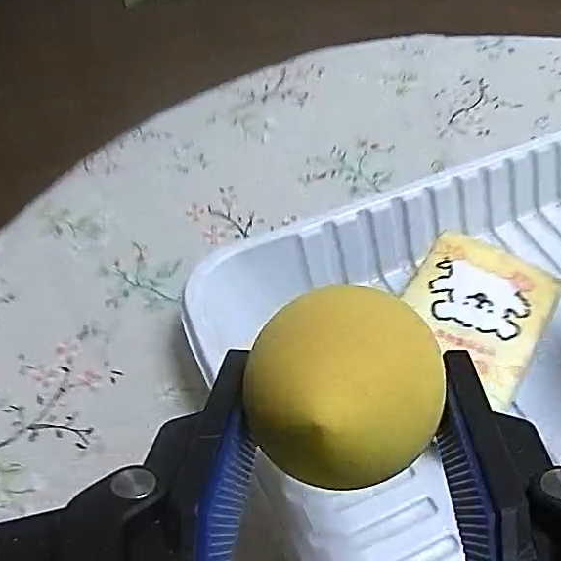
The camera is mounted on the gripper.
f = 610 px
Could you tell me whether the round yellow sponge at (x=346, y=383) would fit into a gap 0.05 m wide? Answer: Yes
